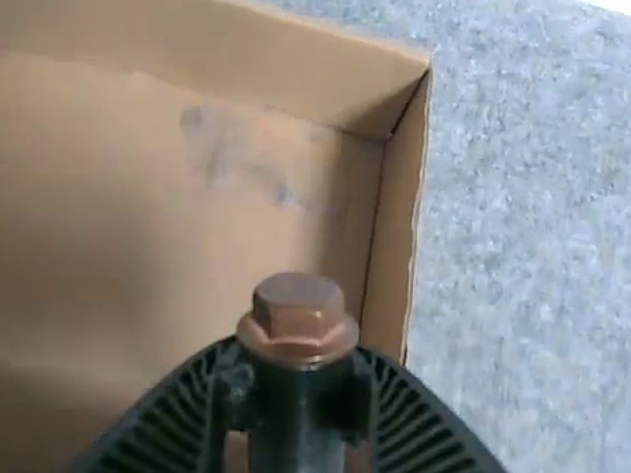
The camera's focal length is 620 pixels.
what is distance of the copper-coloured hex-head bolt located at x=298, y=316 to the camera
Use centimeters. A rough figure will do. 10 cm
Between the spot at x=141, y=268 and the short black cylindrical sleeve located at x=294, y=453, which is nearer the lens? the short black cylindrical sleeve located at x=294, y=453
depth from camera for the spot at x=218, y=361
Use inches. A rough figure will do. 4 in
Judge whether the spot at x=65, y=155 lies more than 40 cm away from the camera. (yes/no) no
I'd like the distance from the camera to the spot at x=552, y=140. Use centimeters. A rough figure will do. 28 cm
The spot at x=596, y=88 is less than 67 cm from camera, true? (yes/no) yes
